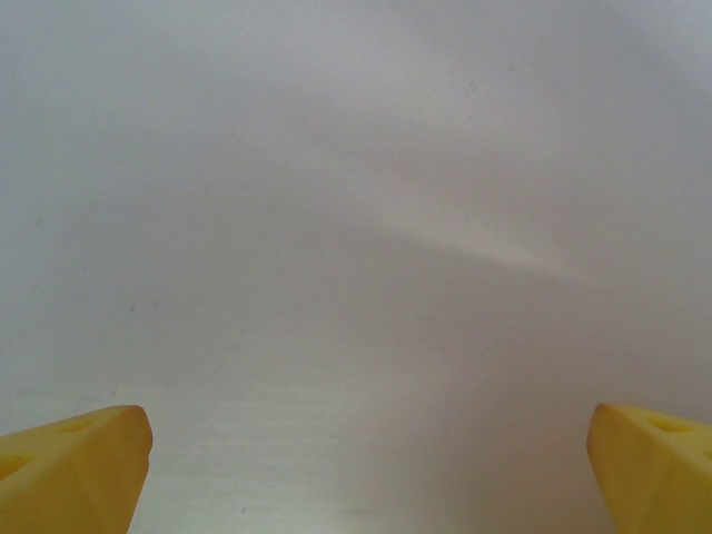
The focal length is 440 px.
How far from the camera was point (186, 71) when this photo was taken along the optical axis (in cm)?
14.1

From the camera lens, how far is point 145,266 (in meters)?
0.130

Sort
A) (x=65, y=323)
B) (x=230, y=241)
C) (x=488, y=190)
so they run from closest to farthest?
1. (x=65, y=323)
2. (x=230, y=241)
3. (x=488, y=190)

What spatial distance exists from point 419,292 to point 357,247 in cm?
3.1

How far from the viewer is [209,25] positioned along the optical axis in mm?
146

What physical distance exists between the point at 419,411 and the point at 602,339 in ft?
0.351

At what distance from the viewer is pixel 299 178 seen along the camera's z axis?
0.504ft

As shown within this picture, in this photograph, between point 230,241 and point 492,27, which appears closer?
point 230,241

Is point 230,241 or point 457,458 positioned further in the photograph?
point 457,458

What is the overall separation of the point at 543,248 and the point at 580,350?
0.166ft

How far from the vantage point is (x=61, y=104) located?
0.125 m

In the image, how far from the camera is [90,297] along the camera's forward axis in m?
0.123

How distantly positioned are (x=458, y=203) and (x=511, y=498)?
0.122 metres

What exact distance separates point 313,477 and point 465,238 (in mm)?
108

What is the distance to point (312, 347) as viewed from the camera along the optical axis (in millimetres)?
148

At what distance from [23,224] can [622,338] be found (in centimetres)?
24.8

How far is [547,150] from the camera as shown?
20.7cm

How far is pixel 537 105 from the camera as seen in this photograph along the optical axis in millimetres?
207

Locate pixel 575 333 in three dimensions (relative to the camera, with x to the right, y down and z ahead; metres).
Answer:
(0.103, 0.031, 0.201)

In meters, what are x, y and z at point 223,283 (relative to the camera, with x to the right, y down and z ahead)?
(-0.041, 0.005, 0.139)

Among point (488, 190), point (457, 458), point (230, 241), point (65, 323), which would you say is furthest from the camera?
point (488, 190)

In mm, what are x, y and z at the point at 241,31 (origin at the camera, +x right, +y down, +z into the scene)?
(-38, -82, 150)

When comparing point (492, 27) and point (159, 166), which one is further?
point (492, 27)
